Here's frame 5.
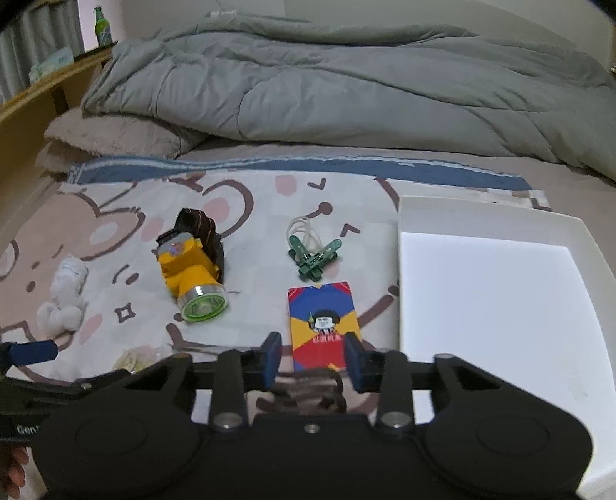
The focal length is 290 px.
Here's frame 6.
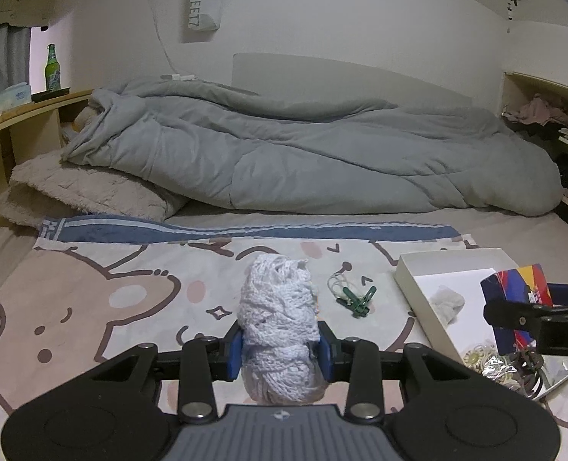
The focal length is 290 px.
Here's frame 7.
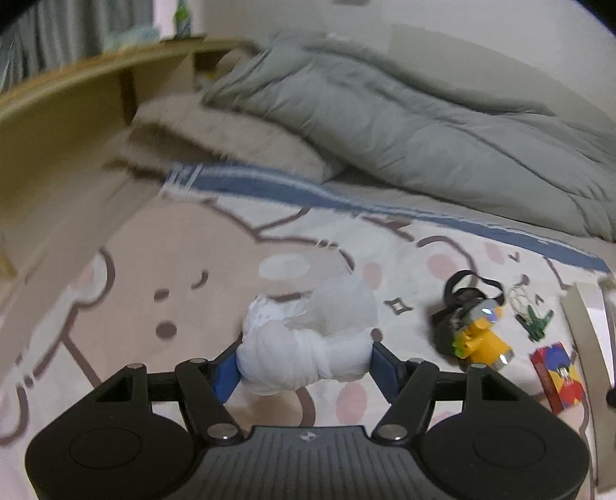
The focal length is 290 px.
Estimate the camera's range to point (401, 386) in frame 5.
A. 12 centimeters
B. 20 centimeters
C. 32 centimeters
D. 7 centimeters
D. 7 centimeters

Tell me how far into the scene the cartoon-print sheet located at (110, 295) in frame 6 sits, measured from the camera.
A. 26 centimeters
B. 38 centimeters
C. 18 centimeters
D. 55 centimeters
B. 38 centimeters

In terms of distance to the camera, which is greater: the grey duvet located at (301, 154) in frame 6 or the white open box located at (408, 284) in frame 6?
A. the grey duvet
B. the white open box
A. the grey duvet

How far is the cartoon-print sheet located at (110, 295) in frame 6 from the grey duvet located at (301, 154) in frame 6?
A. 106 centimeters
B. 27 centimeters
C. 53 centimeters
C. 53 centimeters

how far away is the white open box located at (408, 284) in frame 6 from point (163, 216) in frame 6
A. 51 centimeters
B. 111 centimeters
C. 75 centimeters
A. 51 centimeters

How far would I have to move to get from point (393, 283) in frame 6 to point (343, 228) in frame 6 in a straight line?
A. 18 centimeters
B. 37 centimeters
A. 18 centimeters

